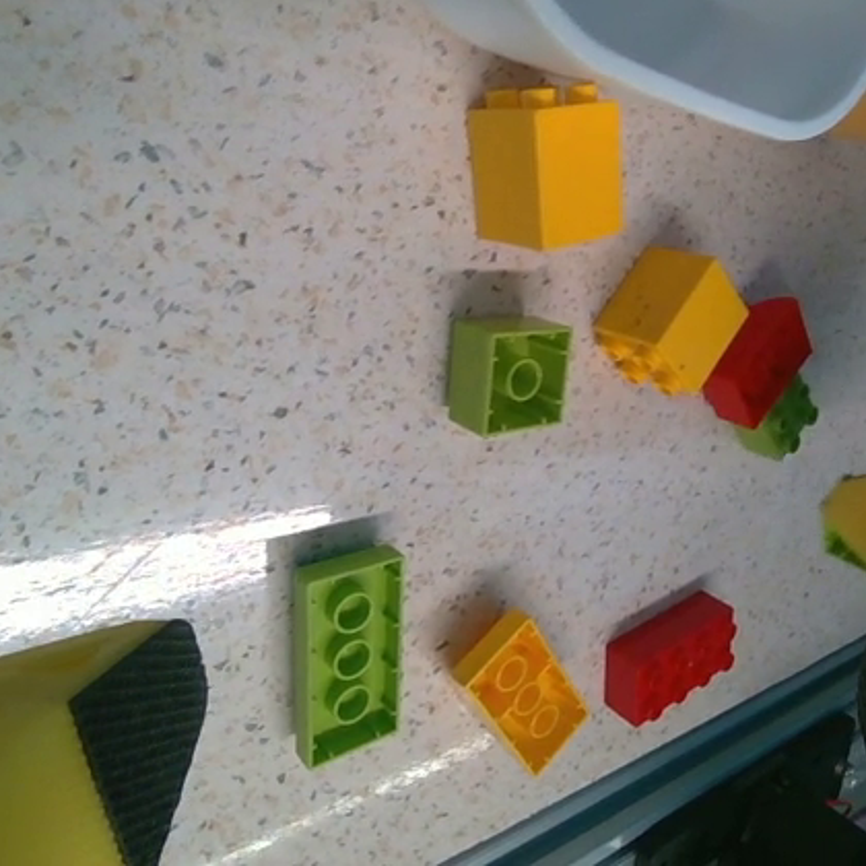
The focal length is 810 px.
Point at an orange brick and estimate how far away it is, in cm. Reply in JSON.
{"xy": [520, 691], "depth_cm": 28.1}
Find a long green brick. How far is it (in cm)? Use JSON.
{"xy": [349, 652], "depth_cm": 24.6}
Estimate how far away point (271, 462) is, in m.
0.221
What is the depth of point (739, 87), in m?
0.250
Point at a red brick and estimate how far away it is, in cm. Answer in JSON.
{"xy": [669, 656], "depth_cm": 33.8}
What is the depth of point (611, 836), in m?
0.382
